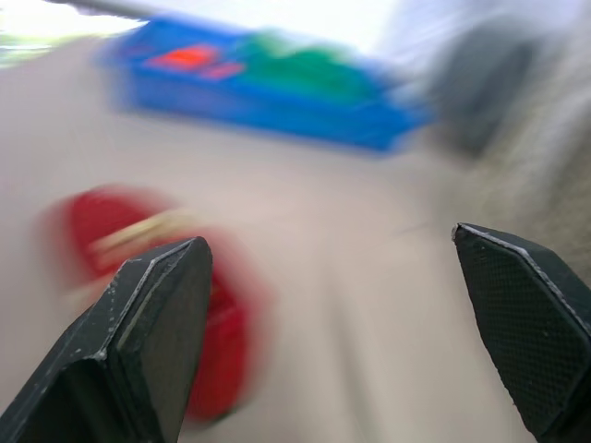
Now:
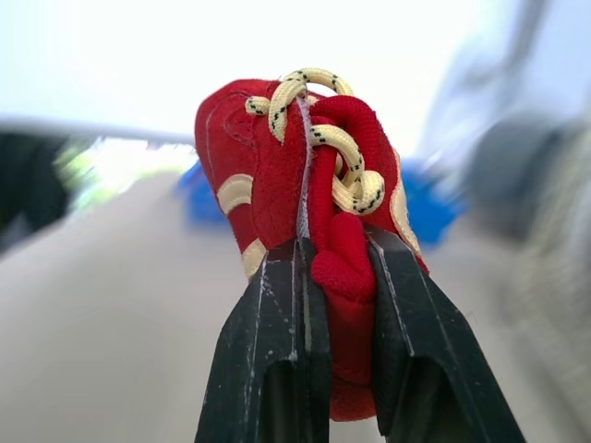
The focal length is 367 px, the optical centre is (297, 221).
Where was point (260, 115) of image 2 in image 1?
moved
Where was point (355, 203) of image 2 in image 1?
moved
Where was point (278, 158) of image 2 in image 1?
moved
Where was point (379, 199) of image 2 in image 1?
moved
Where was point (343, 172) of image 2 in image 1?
moved
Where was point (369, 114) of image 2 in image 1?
moved
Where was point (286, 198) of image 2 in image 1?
moved
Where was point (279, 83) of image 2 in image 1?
out of view
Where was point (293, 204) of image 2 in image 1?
moved
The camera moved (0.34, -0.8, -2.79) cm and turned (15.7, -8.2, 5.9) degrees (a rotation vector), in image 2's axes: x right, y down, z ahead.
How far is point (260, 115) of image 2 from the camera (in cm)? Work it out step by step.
Same point in image 1: it moved, so can't triangulate
Estimated depth ≈ 9.8 cm
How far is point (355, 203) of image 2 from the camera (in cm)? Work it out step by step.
Same point in image 1: it moved, so can't triangulate
Estimated depth ≈ 8.8 cm
